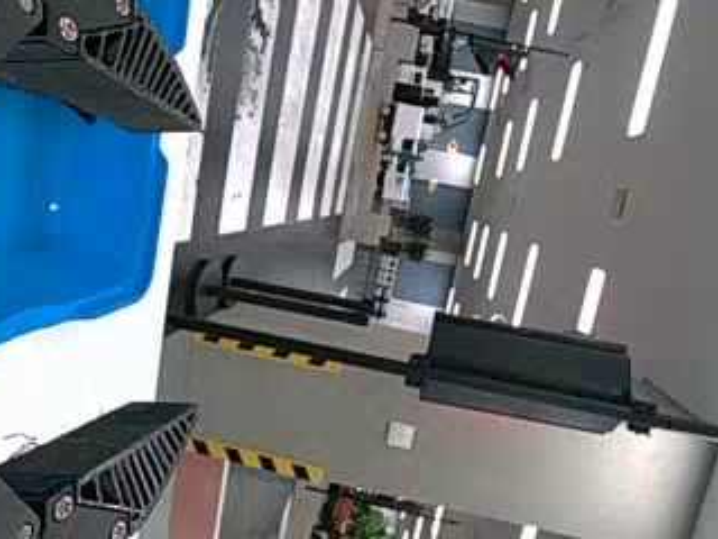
How big is the depth gap between the point at (456, 212) and the point at (194, 457)? Measure in metres. Answer: approximately 8.59 meters
Is the point at (191, 176) or is the point at (250, 371) the farther one from the camera? Answer: the point at (250, 371)
Tell me if the point at (467, 111) is beyond 20 meters from the camera. Return a boolean. Answer: false
Find the distance between the point at (431, 138) and the camera. Measure in metres. Answer: approximately 10.67 meters
distance camera the point at (37, 268)
Measure in metres. Answer: approximately 0.35 meters
Estimate the true distance between the point at (37, 268) and the point at (456, 212). Measure in metres. Answer: approximately 11.56 meters
